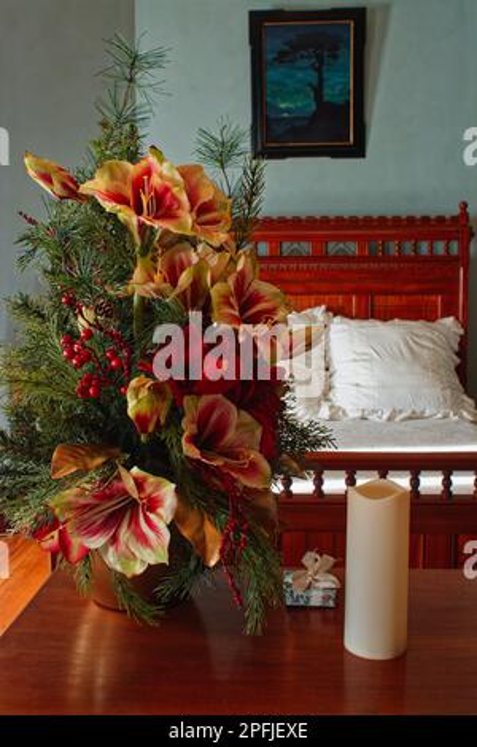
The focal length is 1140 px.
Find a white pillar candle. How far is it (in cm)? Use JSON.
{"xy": [377, 569], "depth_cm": 139.9}
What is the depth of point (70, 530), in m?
1.323
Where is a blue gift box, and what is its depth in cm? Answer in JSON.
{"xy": [307, 595], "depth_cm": 154.6}
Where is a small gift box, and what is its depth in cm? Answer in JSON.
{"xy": [312, 582], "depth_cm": 156.5}
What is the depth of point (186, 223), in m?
1.340
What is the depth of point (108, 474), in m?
1.361
